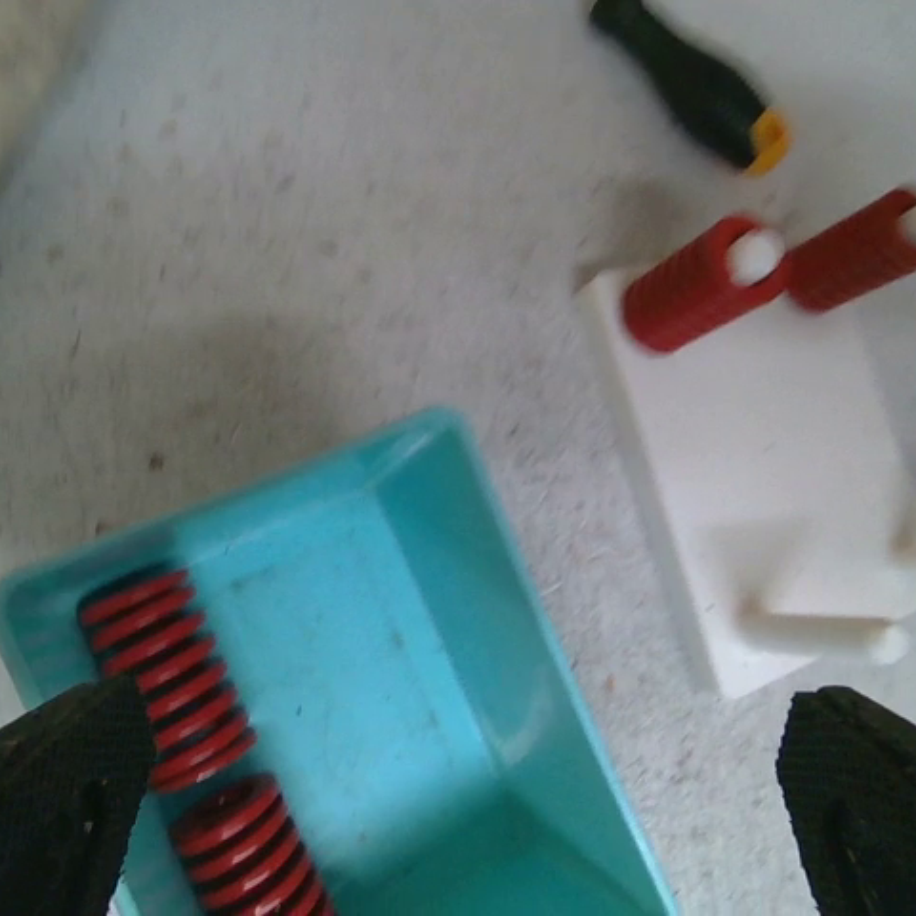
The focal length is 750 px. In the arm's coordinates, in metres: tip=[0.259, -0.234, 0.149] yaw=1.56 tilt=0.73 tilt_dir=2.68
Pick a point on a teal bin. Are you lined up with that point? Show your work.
Teal bin: at (369, 600)
Spot straight below the gripper: (309, 662)
Offset right in the image ≈ 0.018 m
Offset up in the image ≈ 0.019 m
Image right, in the arm's axes = (cos(yaw), sin(yaw)) = (cos(1.56), sin(1.56)) = (0.011, 1.000)
Image up, in the arm's axes = (-sin(yaw), cos(yaw)) = (-1.000, 0.011)
Move = offset right × image right + offset up × image up = 0.018 × (0.011, 1.000) + 0.019 × (-1.000, 0.011) = (-0.019, 0.018) m
Goal = tip + move = (0.259, -0.234) + (-0.019, 0.018) = (0.240, -0.216) m
Length of the move = √((-0.019)² + 0.018²) = 0.026 m
Lined up (within 0.02 m)? 0.026 ≥ 0.02, so no
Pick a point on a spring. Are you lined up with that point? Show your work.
Spring: at (144, 628)
Spot straight below the gripper: (309, 662)
Offset right in the image ≈ -0.046 m
Offset up in the image ≈ 0.012 m
Image right, in the arm's axes = (cos(yaw), sin(yaw)) = (cos(1.56), sin(1.56)) = (0.011, 1.000)
Image up, in the arm's axes = (-sin(yaw), cos(yaw)) = (-1.000, 0.011)
Move = offset right × image right + offset up × image up = -0.046 × (0.011, 1.000) + 0.012 × (-1.000, 0.011) = (-0.013, -0.046) m
Goal = tip + move = (0.259, -0.234) + (-0.013, -0.046) = (0.246, -0.280) m
Length of the move = √((-0.013)² + (-0.046)²) = 0.048 m
Lined up (within 0.02 m)? 0.048 ≥ 0.02, so no
